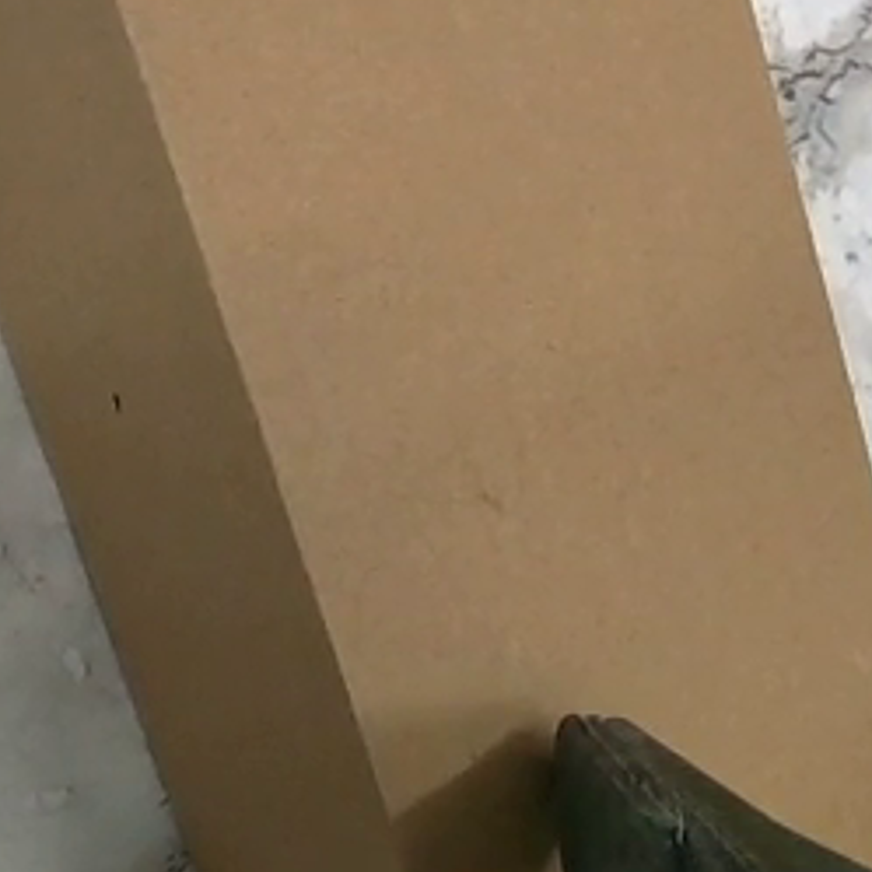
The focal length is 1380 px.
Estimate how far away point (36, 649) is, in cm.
17.3
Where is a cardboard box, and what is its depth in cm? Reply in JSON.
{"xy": [330, 36], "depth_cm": 13.7}
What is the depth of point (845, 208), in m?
0.269
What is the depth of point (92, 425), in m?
0.159
